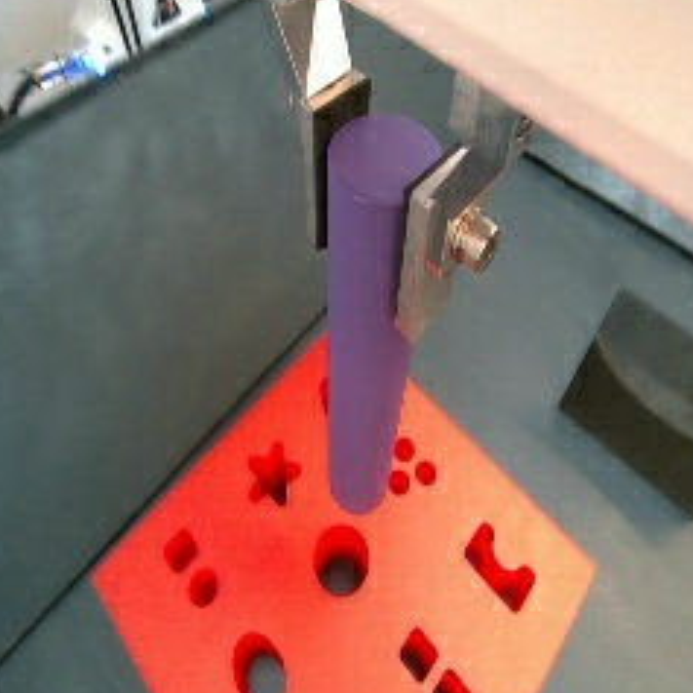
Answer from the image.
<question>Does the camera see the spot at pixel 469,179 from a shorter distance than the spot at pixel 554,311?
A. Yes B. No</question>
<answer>A</answer>
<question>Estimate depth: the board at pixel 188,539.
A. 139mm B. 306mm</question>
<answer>B</answer>
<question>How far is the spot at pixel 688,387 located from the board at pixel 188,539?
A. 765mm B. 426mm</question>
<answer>B</answer>
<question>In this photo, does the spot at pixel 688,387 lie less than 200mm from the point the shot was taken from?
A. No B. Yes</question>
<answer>A</answer>
